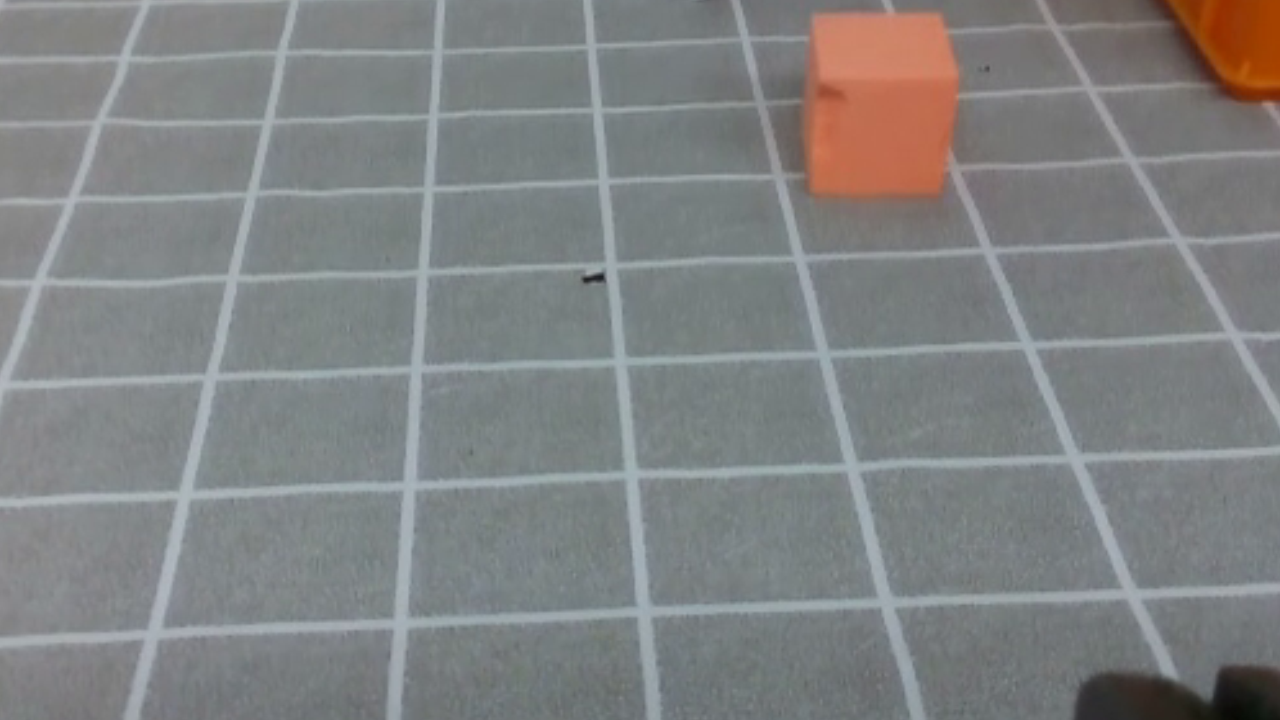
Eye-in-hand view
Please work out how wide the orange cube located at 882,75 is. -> approximately 3.9cm
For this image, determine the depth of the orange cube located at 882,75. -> approximately 41.2cm
